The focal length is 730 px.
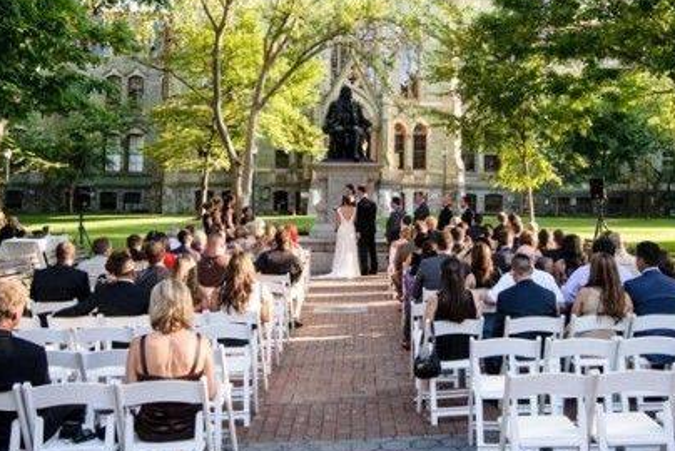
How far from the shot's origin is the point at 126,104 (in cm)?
4637

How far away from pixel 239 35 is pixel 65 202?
29.3 m

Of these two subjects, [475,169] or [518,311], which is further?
[475,169]

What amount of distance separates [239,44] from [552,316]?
26.6 m

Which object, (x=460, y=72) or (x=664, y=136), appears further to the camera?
(x=664, y=136)

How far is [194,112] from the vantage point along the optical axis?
35282mm

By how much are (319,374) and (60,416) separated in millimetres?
4230

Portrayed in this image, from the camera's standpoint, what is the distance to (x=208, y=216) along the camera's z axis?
797 inches

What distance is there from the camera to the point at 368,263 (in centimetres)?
1921

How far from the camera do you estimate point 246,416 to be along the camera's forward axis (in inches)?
288

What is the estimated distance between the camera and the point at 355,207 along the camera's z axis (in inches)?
734

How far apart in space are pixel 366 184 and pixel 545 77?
21.4ft

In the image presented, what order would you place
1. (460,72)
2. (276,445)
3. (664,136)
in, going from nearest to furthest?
1. (276,445)
2. (460,72)
3. (664,136)

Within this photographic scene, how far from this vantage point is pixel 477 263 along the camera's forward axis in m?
9.30

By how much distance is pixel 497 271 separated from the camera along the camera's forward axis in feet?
32.2

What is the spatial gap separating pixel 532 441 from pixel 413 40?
22244 mm

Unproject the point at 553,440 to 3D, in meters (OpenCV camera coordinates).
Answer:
(1.45, 1.42, 4.94)

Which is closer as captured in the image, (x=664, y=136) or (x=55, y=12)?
(x=55, y=12)

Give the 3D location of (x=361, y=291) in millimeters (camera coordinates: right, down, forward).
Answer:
(564, 1444, 16481)

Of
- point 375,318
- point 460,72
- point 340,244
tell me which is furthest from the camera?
point 460,72

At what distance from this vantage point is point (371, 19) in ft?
85.0

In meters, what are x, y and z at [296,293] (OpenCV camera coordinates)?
(-0.68, 1.12, 12.61)

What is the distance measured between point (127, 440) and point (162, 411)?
0.32 metres
